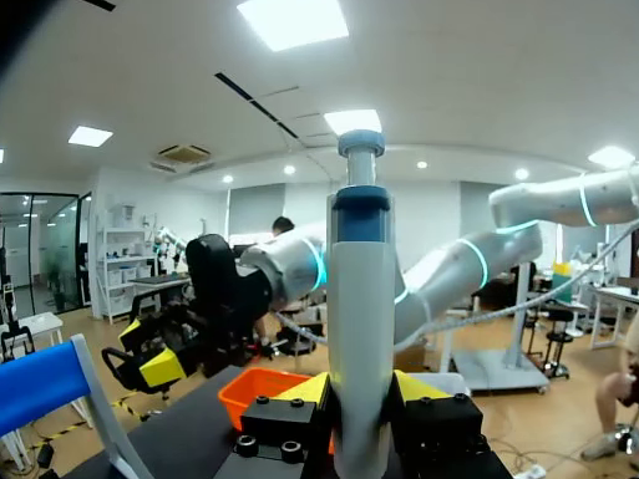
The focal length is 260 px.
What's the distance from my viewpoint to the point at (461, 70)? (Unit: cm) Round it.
167
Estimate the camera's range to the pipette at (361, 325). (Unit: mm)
90
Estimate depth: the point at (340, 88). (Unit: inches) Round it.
90
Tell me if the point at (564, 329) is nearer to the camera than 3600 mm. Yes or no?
yes
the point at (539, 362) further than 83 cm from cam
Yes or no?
yes
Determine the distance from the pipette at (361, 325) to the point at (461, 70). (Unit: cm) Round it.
245
